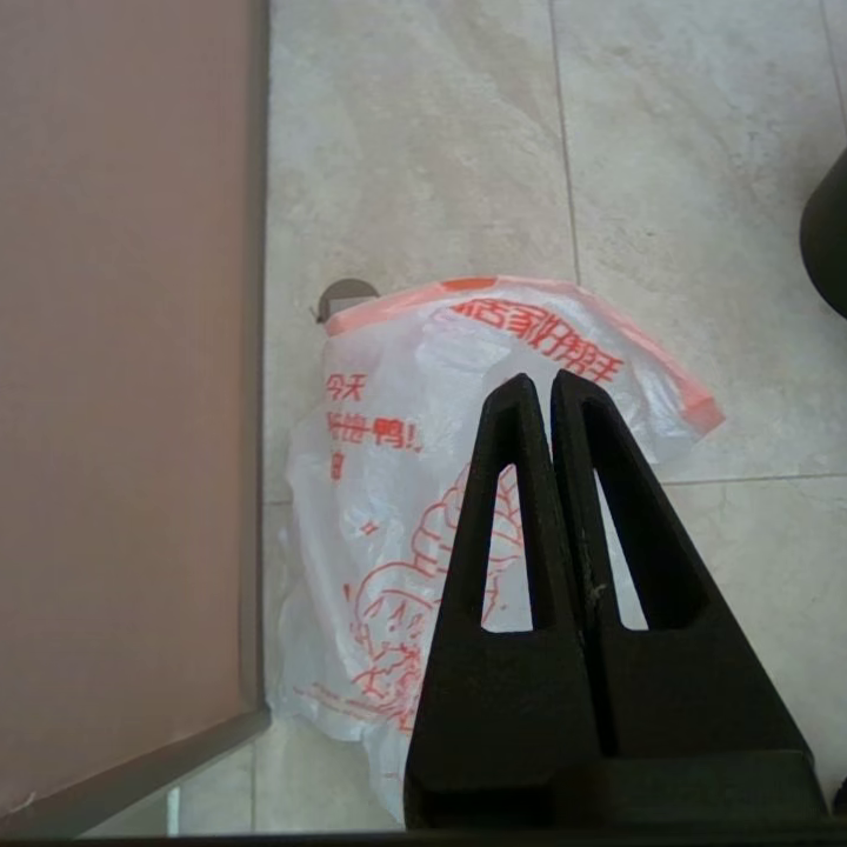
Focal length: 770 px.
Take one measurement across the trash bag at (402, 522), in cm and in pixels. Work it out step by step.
Physical size ≈ 39.5 cm
Edge pixels: (271, 686), (587, 292)
Size in the image = √((587 − 271)² + (686 − 292)²) = 505 px
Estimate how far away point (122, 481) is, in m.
0.424
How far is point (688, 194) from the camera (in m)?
0.780
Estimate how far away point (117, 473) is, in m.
0.419
